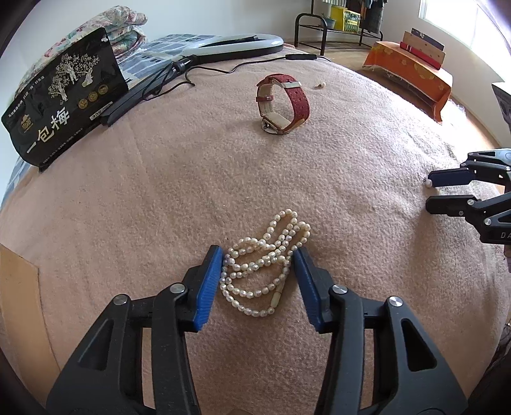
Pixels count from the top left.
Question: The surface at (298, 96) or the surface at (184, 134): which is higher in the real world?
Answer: The surface at (298, 96)

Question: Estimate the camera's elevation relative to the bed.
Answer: Approximately 0.119 m

